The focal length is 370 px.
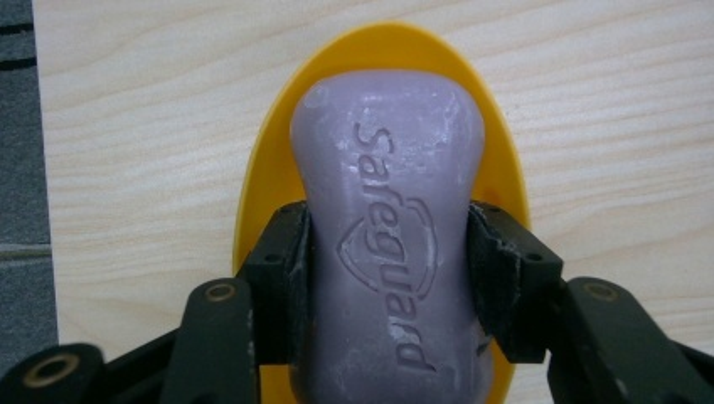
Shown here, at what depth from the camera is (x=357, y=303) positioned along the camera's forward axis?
8.0 centimetres

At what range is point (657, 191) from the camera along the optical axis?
0.505 ft

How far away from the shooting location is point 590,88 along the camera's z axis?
0.156 metres

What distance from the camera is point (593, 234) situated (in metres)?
0.152

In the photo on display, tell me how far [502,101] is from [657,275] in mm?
97

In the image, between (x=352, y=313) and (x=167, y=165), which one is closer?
(x=352, y=313)

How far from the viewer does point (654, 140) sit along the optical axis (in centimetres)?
15.5

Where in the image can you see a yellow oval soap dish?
(271,169)

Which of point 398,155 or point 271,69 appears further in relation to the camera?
point 271,69

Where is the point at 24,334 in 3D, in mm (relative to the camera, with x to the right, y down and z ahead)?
(-659, 261, 719)

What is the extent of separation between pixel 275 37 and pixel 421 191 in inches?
4.35

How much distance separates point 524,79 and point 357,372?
0.453 feet

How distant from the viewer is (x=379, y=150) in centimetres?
8.2

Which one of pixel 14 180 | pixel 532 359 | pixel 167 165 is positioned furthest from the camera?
pixel 14 180

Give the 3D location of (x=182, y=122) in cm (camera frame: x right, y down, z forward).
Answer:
(-7.3, -3.3, 15.1)

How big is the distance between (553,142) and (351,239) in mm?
116

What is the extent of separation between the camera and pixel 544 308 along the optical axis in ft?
0.237

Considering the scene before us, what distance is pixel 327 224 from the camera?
85mm
